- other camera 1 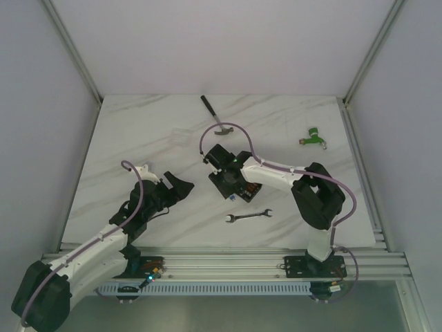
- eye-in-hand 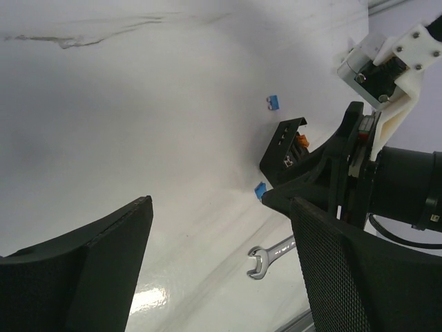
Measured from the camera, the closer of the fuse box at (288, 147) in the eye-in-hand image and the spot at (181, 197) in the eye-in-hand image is the spot at (181, 197) in the eye-in-hand image.
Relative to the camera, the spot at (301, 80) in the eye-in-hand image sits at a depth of forty-two centimetres.
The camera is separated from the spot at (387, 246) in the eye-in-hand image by eight centimetres.
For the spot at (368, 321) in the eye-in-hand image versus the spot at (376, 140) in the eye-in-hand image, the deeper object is the spot at (376, 140) in the eye-in-hand image.
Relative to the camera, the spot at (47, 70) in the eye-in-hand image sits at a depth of seventeen centimetres.
